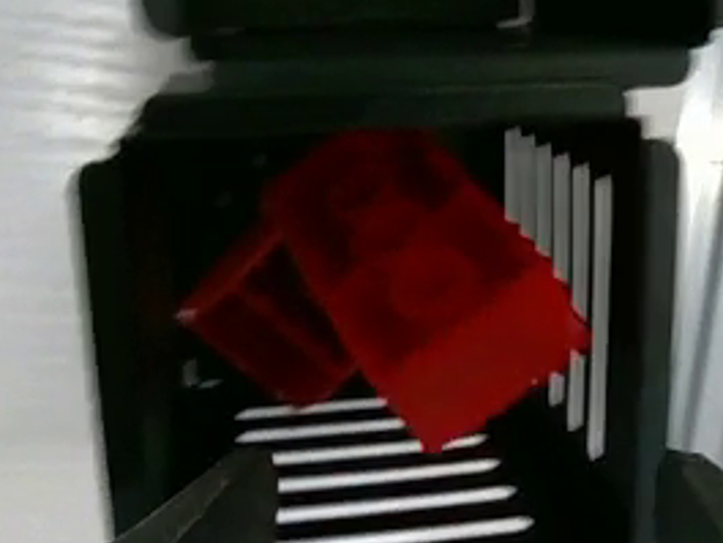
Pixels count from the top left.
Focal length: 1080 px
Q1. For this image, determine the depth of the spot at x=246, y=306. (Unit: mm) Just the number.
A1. 211

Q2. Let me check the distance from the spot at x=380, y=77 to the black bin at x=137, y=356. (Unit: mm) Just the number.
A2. 54

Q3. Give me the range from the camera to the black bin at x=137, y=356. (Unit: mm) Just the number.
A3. 162

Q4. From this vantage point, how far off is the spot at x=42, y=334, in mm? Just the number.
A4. 260

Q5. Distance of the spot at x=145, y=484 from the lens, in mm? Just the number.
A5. 166

